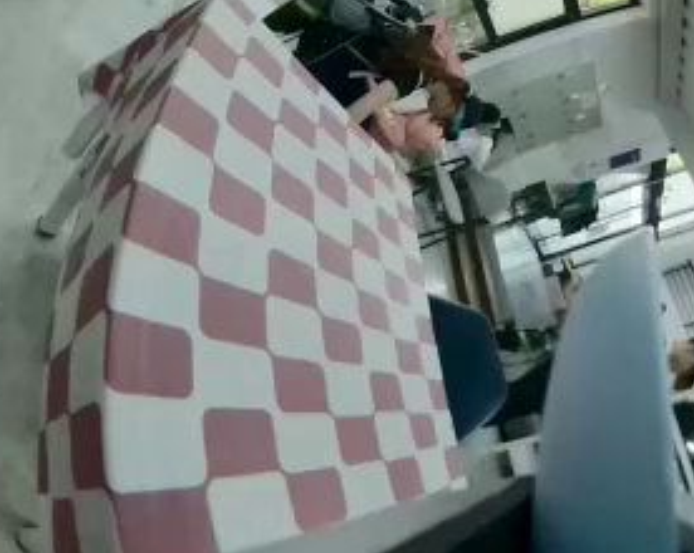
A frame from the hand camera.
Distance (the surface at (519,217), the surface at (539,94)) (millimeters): 2125
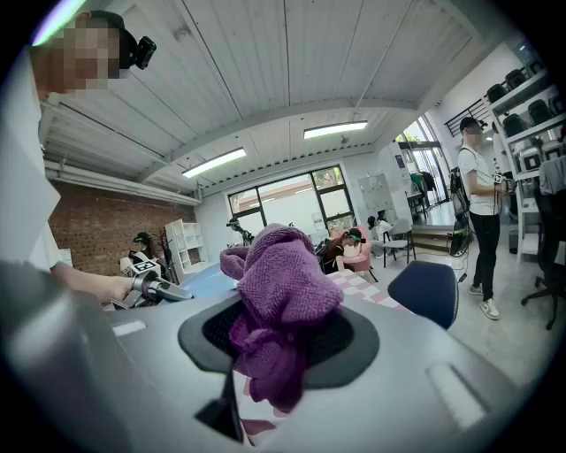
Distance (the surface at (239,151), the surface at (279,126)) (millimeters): 882
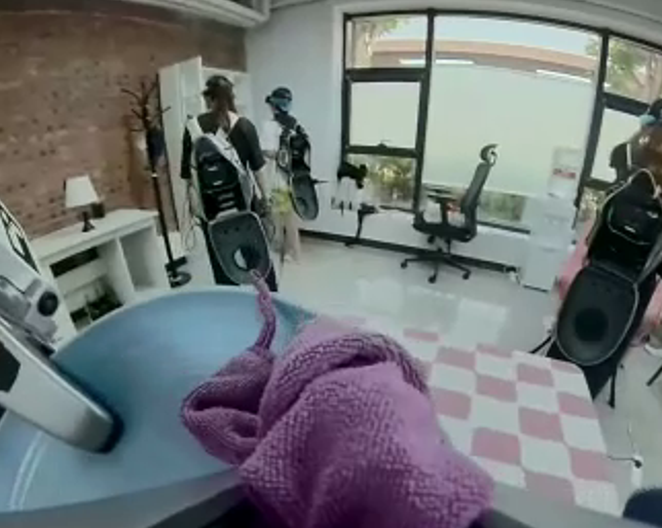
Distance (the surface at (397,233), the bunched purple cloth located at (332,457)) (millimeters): 3538
